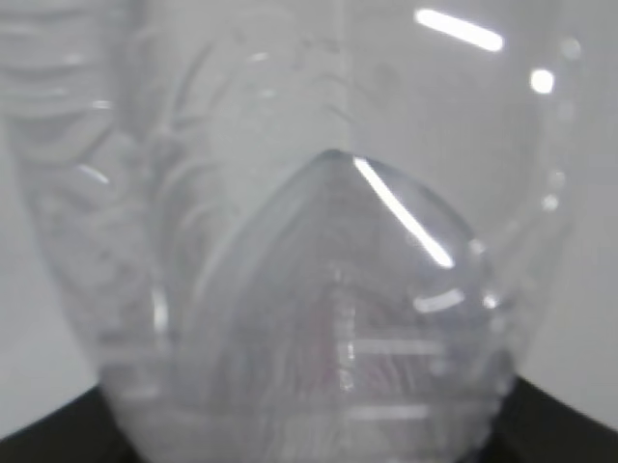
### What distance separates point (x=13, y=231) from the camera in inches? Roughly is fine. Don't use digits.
ten inches

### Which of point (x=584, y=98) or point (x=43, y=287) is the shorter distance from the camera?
point (x=43, y=287)

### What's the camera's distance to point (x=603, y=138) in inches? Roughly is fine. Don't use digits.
thirteen inches

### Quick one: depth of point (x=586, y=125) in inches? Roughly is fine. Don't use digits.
fourteen inches

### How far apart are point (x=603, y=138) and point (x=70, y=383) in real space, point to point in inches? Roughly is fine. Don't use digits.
sixteen inches

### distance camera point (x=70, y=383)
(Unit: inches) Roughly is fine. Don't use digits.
twelve inches

